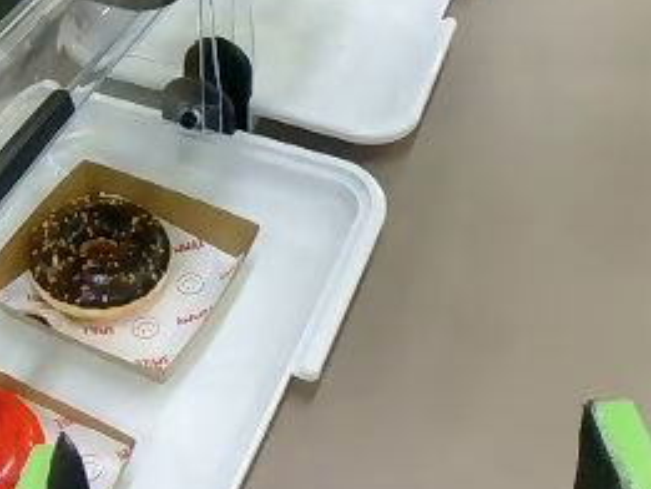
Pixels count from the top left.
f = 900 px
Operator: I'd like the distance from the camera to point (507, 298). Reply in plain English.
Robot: 615 millimeters or so.
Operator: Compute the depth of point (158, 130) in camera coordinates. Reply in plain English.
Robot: That's 667 millimeters.
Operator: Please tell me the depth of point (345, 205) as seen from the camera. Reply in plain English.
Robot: About 642 millimeters from the camera.
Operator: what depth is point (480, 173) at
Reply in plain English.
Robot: I'd say 693 millimeters.
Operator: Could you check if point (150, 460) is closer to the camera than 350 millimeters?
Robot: no
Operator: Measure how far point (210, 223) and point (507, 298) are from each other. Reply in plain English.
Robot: roughly 210 millimeters
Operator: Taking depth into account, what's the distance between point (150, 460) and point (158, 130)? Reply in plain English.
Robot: approx 267 millimeters
